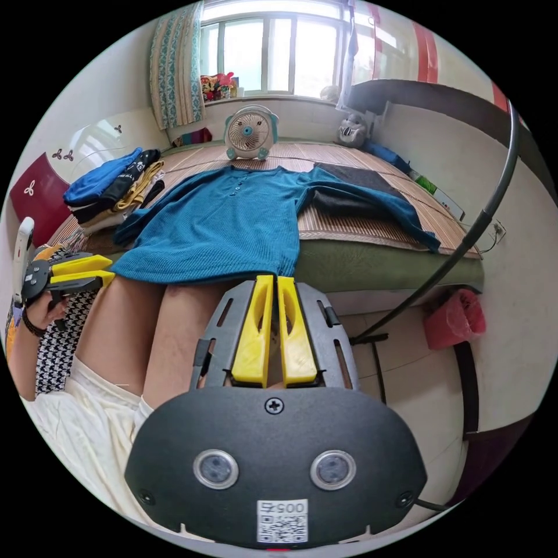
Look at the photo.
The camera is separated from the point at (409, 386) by 53.4 cm.
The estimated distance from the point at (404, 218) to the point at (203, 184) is 65.0 cm.
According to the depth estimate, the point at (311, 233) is 35.3 cm from the camera.
